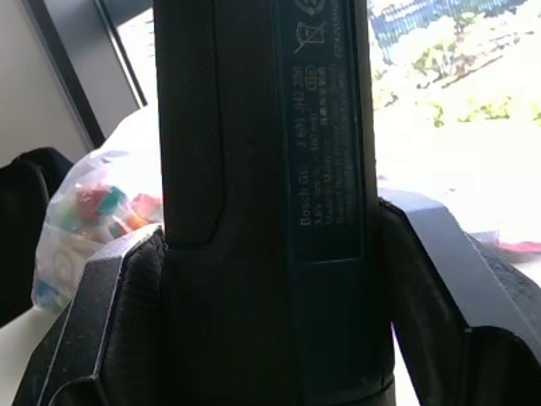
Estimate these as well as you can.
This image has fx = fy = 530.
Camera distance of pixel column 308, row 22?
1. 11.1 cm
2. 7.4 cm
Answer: 2
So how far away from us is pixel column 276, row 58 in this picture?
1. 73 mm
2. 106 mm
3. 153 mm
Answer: 1
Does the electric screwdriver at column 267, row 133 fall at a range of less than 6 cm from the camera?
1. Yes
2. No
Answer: 2
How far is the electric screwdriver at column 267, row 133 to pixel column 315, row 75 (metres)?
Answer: 0.010 m
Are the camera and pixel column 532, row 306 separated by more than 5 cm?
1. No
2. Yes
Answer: 2
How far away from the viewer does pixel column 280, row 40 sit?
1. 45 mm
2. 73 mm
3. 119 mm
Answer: 2
